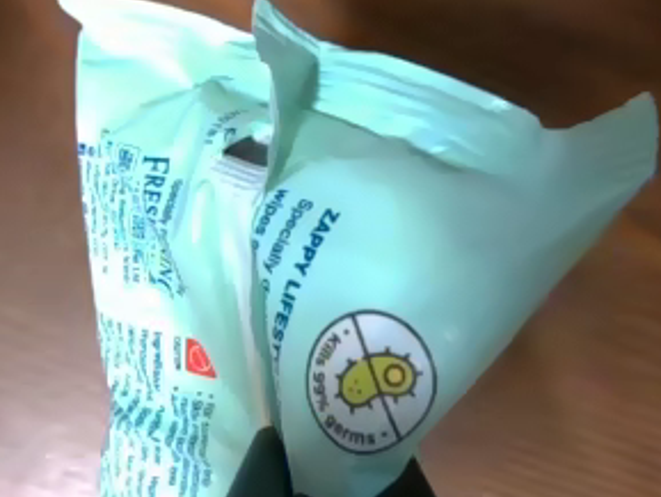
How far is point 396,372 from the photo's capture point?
75mm

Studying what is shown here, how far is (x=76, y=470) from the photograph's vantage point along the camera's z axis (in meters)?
0.211

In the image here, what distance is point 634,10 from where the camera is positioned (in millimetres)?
216

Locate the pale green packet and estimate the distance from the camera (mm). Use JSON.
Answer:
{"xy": [355, 266], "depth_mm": 77}

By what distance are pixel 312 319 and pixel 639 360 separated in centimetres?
16.5

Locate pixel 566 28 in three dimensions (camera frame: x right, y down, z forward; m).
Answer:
(0.069, -0.064, 0.216)

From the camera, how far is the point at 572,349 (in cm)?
21.3

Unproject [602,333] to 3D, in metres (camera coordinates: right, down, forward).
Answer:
(0.077, 0.024, 0.214)

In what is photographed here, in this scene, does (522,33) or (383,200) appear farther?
(522,33)

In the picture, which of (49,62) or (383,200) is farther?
(49,62)

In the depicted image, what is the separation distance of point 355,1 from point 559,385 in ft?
0.411

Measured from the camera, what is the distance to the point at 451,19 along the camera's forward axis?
0.216 m

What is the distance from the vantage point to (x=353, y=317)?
0.248 ft

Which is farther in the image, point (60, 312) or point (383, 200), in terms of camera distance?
point (60, 312)

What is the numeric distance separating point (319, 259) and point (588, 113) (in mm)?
161

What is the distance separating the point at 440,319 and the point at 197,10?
0.548 feet

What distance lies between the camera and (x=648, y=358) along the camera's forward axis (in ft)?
0.701

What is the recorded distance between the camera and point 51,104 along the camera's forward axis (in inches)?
8.39
